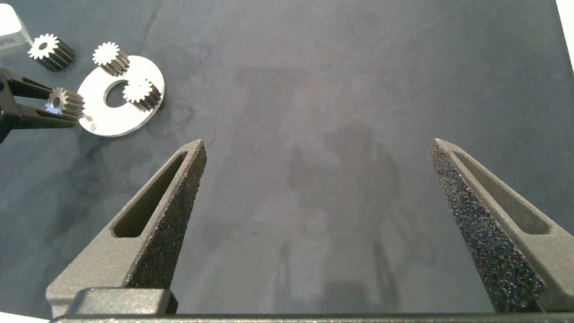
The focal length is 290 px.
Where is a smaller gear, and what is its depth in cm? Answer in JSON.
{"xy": [110, 56], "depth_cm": 40.5}
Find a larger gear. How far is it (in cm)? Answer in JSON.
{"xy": [65, 104], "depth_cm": 35.0}
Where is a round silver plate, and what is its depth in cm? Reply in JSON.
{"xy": [108, 121], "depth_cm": 39.9}
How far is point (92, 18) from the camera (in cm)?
49.0
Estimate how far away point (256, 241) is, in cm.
32.5
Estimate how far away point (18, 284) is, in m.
0.345
